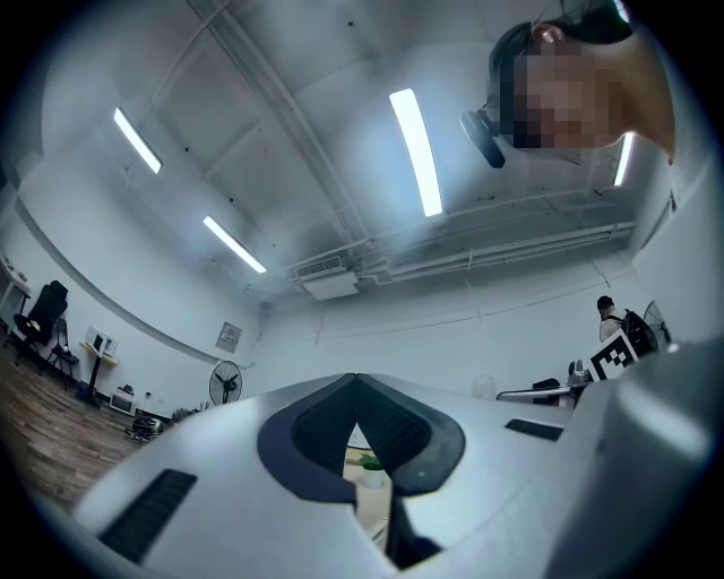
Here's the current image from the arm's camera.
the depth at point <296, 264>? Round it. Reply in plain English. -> Estimated at 9 ft.
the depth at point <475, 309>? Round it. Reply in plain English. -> Estimated at 7 ft.
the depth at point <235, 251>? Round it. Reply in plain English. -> Estimated at 7 ft.
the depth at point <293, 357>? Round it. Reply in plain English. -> Estimated at 10 ft.
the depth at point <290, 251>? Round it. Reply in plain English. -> Estimated at 10 ft.
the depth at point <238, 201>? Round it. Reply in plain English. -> Estimated at 7 ft.
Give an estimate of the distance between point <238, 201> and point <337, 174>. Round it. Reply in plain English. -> Close to 6 ft.
